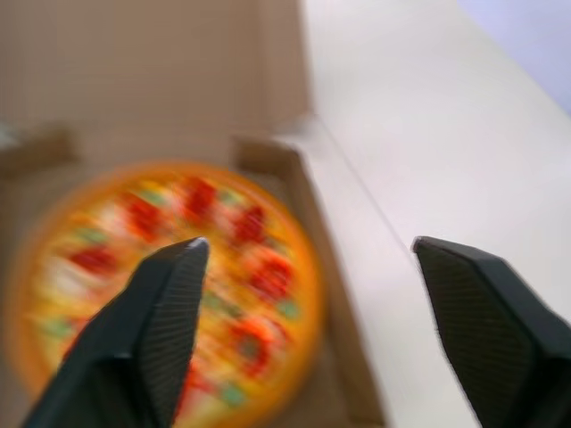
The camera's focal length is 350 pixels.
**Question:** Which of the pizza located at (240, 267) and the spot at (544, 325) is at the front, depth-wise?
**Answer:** The spot at (544, 325).

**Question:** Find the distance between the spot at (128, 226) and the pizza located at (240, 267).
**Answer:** 7.8 centimetres.

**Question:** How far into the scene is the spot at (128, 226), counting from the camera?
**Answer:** 22.6 centimetres.

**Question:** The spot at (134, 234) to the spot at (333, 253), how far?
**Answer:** 13.5 centimetres.

